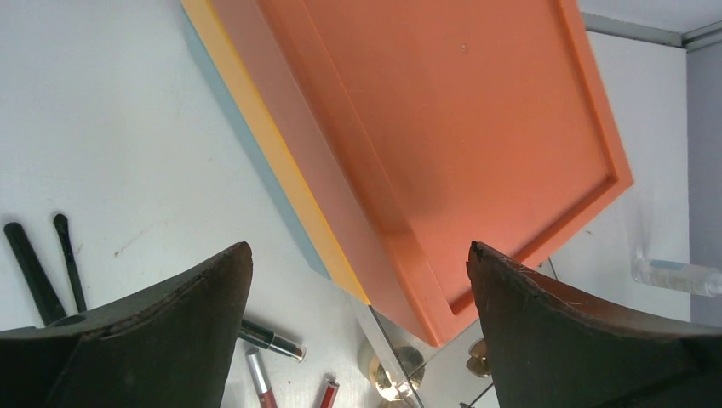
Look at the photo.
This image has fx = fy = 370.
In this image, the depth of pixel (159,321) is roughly 8 cm.
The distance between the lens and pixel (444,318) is 16 cm.
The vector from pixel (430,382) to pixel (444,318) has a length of 30 cm.
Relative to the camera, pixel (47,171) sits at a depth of 28 cm.
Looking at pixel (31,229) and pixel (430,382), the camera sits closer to pixel (31,229).
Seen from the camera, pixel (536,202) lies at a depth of 19 cm.
